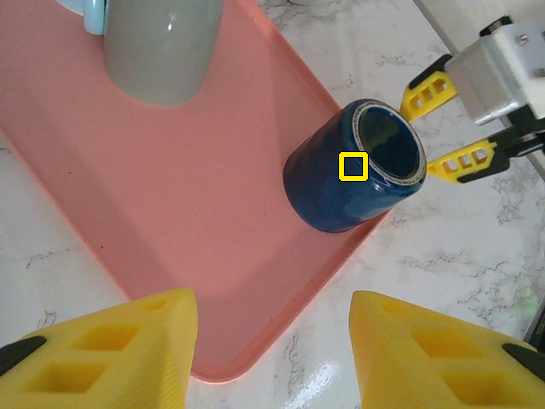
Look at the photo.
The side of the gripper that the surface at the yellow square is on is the right.
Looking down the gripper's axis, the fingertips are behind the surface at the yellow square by 144 mm.
